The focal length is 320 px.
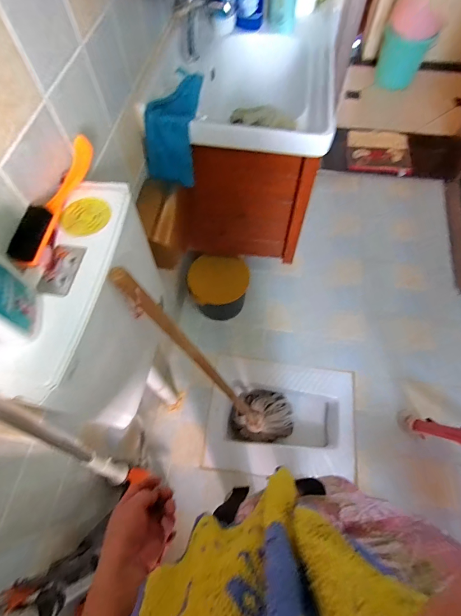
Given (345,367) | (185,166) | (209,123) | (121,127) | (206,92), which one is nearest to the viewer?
(121,127)

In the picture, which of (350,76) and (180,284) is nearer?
(180,284)

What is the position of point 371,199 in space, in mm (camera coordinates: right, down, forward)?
(739, -569, 1669)

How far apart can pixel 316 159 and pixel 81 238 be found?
2.020 ft

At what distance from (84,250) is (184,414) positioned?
936 mm

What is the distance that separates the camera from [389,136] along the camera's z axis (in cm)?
179.7

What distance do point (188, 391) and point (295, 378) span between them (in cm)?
45.3

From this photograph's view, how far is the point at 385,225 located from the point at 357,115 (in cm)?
99.2

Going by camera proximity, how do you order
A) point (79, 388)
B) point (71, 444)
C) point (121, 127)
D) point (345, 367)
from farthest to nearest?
1. point (345, 367)
2. point (121, 127)
3. point (71, 444)
4. point (79, 388)

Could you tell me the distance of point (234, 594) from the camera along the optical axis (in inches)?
6.95

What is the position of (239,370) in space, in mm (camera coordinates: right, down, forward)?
(39, 275, 1382)

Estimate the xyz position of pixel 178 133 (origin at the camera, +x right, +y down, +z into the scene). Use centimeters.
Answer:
(-12.8, -42.7, 78.3)

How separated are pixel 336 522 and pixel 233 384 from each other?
109.5 cm

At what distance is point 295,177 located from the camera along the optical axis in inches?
35.12

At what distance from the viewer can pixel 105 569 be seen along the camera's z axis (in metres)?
0.33

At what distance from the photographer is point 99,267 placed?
0.46 metres

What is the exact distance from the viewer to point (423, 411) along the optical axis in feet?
3.96

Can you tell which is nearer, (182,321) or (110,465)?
(110,465)

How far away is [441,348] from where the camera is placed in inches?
55.48

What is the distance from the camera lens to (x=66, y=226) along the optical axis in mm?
478

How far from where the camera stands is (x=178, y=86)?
0.84 meters

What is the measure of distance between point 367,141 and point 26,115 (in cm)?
187.8
